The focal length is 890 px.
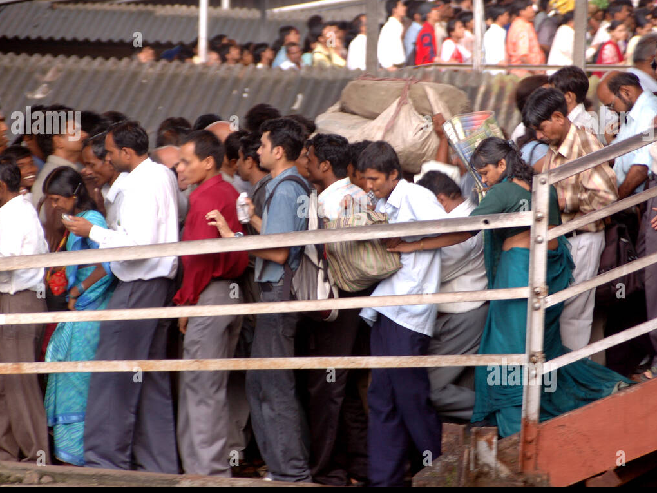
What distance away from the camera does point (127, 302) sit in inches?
190

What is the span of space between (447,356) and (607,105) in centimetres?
288

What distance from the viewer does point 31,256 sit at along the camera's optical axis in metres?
4.23

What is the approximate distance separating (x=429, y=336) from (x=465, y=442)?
2.74 feet

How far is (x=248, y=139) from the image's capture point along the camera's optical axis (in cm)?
537

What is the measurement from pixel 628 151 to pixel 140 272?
8.42 ft

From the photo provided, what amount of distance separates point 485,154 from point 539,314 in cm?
111

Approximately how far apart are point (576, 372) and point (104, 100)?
6175 millimetres

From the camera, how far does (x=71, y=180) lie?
5.12 meters

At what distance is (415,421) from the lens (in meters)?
4.68

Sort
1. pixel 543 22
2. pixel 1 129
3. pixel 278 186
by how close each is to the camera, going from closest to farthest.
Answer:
1. pixel 278 186
2. pixel 1 129
3. pixel 543 22

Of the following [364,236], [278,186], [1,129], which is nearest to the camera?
[364,236]

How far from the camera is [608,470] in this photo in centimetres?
408

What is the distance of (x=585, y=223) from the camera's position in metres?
3.89

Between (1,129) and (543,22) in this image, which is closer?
(1,129)

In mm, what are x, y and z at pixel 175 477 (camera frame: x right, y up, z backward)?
(-751, -1135, -4366)

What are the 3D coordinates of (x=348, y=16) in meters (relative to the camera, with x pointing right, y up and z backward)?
(0.38, 4.43, -17.05)

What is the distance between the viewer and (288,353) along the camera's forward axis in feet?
15.6

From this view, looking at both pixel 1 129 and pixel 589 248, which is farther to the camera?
pixel 1 129

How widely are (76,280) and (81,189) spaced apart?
1.77 ft

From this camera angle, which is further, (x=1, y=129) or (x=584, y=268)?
(x=1, y=129)

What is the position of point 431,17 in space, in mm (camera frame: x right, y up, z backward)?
(1336, 2956, -11428)

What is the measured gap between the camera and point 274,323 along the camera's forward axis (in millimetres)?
4759
